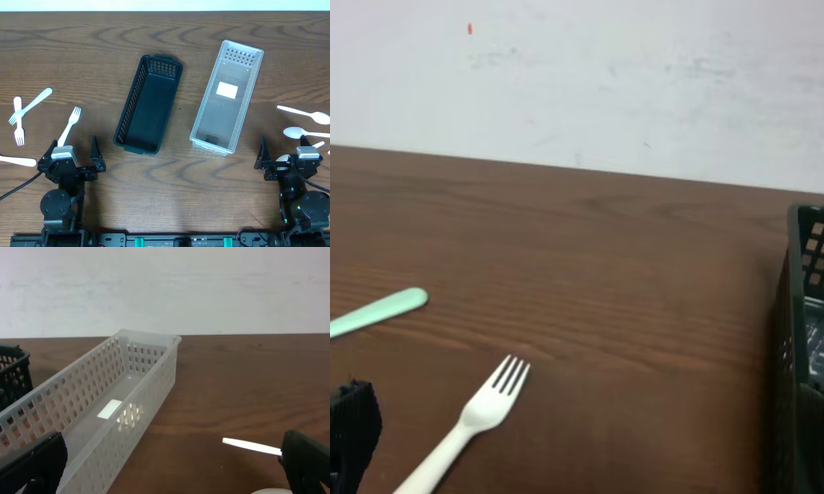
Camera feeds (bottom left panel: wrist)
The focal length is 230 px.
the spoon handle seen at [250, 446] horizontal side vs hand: right
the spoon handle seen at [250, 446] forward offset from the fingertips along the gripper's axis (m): 0.161
